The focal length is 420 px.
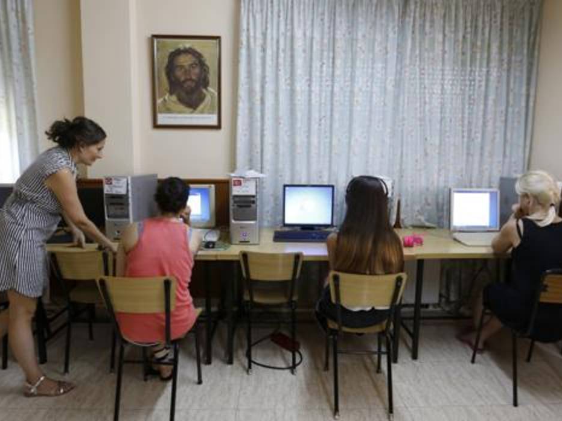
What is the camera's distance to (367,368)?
2.63 metres

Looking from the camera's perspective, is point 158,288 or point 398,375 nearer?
point 158,288

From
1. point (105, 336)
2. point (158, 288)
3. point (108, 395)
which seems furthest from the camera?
point (105, 336)

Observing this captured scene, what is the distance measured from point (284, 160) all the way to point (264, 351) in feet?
4.73

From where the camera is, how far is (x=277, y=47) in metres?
3.16

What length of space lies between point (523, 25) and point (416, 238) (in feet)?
6.42

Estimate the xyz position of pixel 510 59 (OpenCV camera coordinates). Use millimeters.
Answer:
(1797, -1189, 3391)

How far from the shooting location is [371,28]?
3.23m

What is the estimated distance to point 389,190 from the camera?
3.17 m

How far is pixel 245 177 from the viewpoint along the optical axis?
2667 millimetres

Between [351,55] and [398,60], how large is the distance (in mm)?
376

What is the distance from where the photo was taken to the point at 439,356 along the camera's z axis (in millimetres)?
2839

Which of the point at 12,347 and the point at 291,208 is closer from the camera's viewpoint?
the point at 12,347

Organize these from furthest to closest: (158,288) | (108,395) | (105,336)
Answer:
(105,336)
(108,395)
(158,288)

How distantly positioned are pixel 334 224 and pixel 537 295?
1389mm

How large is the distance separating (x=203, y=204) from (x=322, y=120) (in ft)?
3.74

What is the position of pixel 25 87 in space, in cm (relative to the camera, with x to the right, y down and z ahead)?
(-200, -96, 315)

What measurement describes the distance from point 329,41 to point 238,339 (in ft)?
7.63

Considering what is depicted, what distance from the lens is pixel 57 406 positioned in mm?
2144

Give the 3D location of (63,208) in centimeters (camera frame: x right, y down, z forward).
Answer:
(-113, -1, 210)

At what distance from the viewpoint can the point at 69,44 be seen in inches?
124

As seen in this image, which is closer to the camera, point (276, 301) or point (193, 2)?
point (276, 301)

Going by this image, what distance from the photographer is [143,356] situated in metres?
2.52
